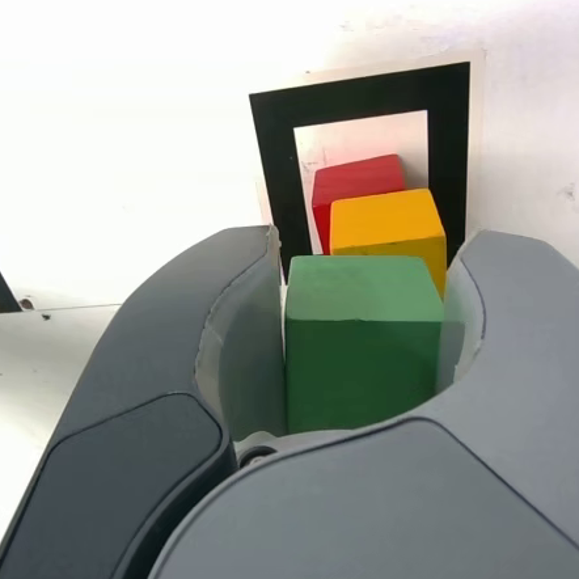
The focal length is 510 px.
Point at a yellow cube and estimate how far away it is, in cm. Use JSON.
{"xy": [400, 223], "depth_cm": 18.9}
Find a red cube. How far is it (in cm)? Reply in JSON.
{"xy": [379, 174], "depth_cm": 22.8}
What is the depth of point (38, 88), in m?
0.243
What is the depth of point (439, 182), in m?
0.248
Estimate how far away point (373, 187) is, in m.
0.218
